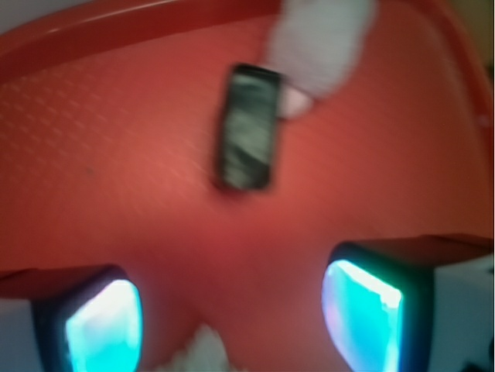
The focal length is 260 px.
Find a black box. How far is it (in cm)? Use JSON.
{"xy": [247, 127], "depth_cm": 9.1}
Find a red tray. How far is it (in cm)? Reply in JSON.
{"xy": [116, 156], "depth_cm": 12.1}
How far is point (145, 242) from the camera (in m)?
0.121
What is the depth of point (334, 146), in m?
0.141
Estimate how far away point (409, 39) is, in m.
0.156
